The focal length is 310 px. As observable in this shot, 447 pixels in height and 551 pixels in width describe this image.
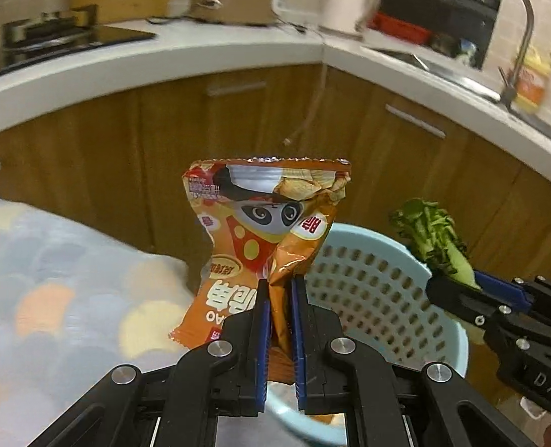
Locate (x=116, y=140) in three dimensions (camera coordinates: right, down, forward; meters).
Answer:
(-0.241, -0.123, 0.412)

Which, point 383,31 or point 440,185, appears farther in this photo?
point 383,31

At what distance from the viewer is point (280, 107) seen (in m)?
0.67

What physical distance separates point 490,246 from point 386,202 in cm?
27.8

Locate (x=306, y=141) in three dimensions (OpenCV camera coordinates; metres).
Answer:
(0.083, -0.216, 0.798)

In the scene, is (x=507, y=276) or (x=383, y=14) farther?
(x=383, y=14)

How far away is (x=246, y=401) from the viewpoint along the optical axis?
0.215 feet

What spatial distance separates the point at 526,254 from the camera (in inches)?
20.19

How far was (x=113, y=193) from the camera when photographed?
46.0 cm

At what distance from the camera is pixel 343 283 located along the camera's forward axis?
1.435ft

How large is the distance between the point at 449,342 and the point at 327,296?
201mm

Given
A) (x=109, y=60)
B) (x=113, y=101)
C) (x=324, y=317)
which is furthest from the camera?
(x=113, y=101)

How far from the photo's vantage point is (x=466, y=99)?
0.49 meters

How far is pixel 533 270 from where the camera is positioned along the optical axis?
1.666 ft

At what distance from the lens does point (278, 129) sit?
71.7 centimetres

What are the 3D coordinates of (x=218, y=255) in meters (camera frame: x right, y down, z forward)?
(-0.028, 0.016, 0.150)

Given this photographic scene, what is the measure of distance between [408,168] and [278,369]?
24.99 inches

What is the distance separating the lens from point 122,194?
0.48m

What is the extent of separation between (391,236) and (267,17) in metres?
0.66

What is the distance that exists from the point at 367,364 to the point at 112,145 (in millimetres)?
460

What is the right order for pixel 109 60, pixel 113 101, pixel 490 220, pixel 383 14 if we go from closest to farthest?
pixel 109 60
pixel 113 101
pixel 490 220
pixel 383 14

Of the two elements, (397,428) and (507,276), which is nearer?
(397,428)

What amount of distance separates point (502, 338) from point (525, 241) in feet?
1.96
